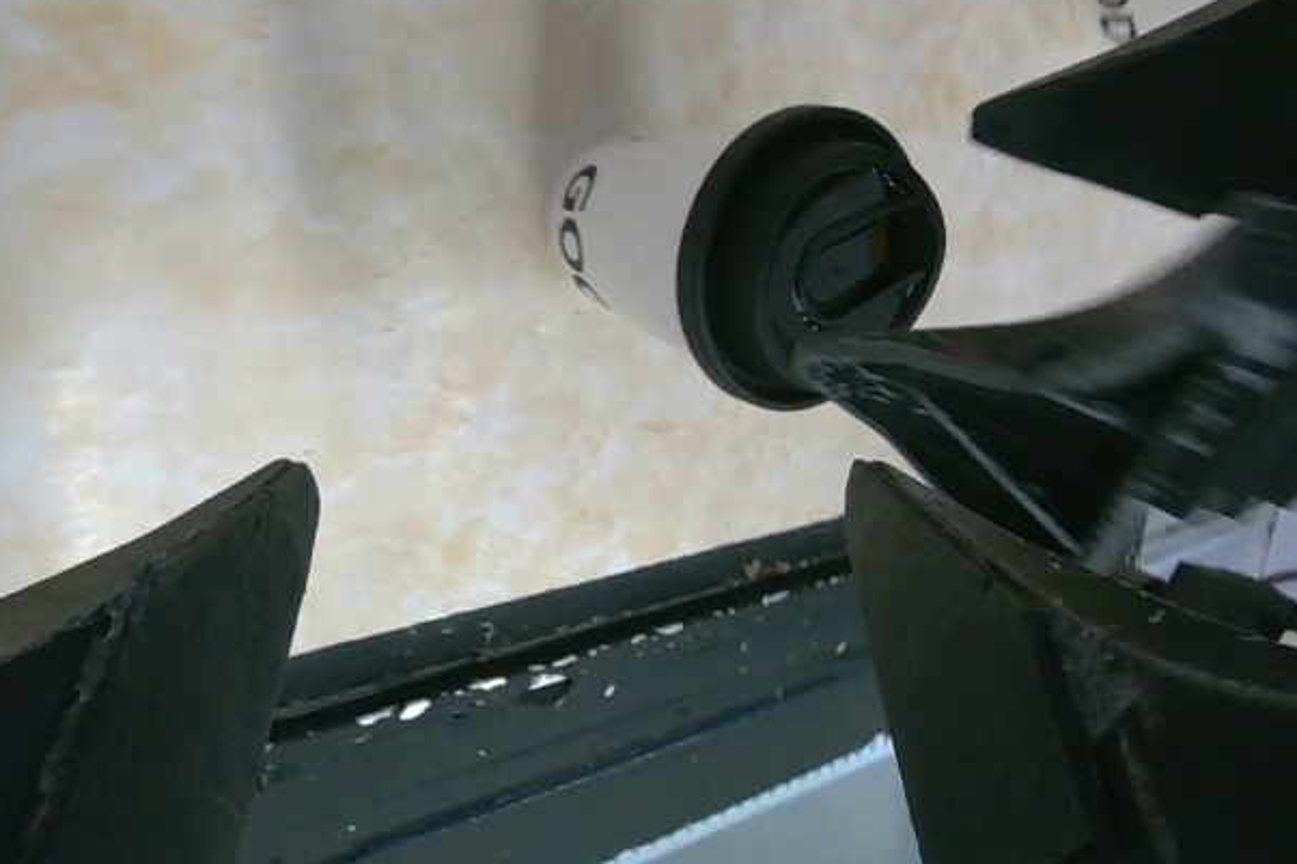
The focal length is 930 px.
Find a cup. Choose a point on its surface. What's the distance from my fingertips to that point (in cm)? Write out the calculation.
Where the fingertips would meet: at (577, 487), depth ≈ 14.9 cm
Cup: at (748, 238), depth ≈ 25.3 cm
Forward = object depth − fingertip depth = 25.3 − 14.9 = 10.4 cm
Right of the fingertips ≈ 4.6 cm
Down from the fingertips ≈ -5.4 cm
Straight-line distance = √(forward² + right² + down²) = √(10.4² + 4.6² + (-5.4)²) = 12.6 cm
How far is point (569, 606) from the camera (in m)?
0.404
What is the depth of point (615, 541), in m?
0.406
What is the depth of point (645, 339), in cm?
38.7
